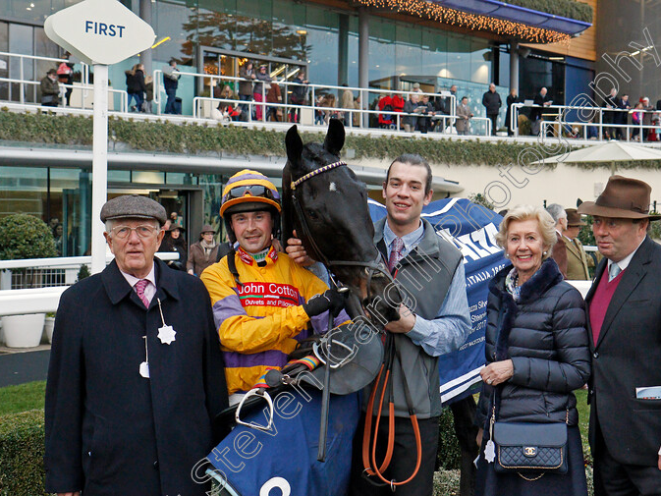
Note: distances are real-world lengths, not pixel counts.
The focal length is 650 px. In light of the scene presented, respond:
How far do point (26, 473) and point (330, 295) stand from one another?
79.3 inches

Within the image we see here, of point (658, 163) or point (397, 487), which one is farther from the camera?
point (658, 163)

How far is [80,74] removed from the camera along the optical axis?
51.9ft

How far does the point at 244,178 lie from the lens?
2363 millimetres

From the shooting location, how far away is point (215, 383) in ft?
7.70

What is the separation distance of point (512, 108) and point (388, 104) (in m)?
4.22

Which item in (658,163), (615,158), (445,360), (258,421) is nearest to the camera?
(258,421)

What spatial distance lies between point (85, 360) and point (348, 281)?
0.95m

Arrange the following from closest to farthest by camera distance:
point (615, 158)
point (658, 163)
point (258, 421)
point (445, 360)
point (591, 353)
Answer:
point (258, 421) < point (591, 353) < point (445, 360) < point (615, 158) < point (658, 163)

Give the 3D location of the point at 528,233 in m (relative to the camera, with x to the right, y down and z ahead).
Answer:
(0.82, -0.06, 2.67)

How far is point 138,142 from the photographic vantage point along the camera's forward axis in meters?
13.9

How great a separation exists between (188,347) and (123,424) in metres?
0.33

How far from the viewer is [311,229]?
223 centimetres

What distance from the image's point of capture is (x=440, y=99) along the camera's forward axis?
65.0 feet

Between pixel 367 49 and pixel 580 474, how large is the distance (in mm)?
20088

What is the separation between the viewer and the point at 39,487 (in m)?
3.21

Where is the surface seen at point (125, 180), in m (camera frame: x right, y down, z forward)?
(-4.86, -1.61, 15.49)

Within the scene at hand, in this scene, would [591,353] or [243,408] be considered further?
[591,353]

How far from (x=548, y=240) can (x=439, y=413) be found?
84 centimetres

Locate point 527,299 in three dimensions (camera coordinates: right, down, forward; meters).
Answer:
(0.79, 0.21, 2.61)

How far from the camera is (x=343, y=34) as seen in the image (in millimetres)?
21700

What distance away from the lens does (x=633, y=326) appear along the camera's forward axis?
249cm

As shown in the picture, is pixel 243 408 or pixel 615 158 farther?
pixel 615 158
